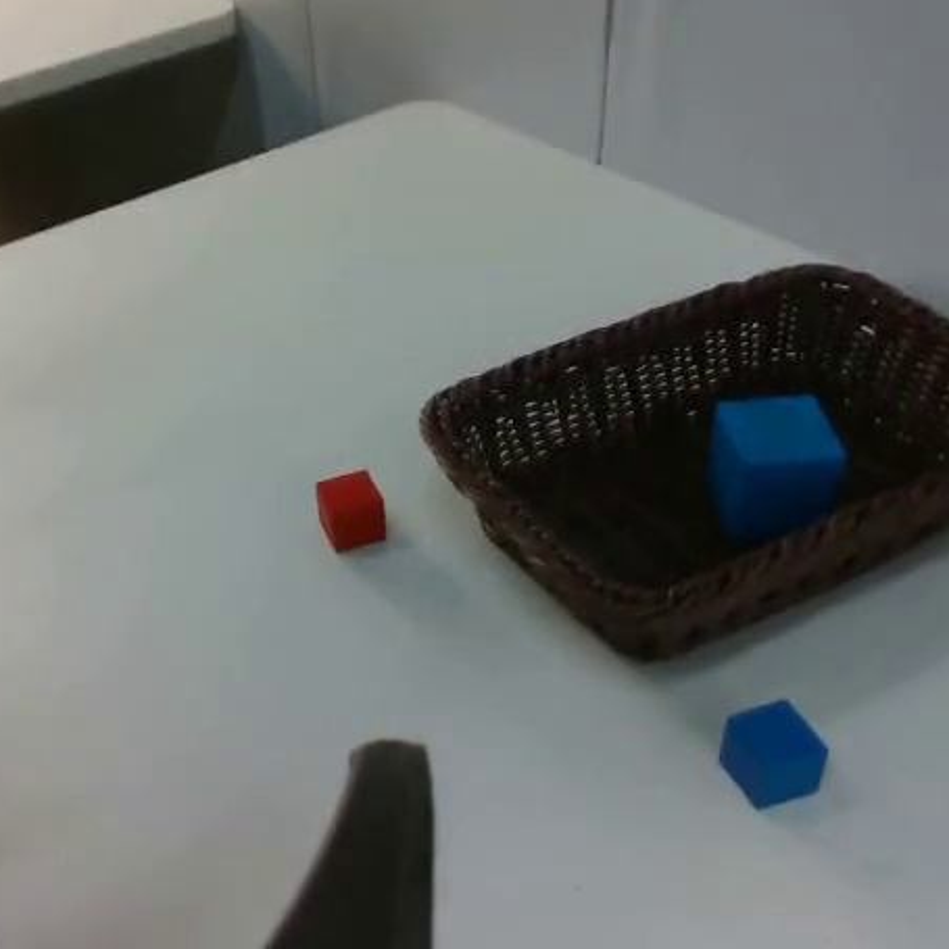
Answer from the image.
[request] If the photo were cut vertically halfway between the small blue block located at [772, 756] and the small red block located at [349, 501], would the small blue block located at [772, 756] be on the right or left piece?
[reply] right
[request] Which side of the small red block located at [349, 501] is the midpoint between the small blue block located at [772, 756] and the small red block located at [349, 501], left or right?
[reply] right
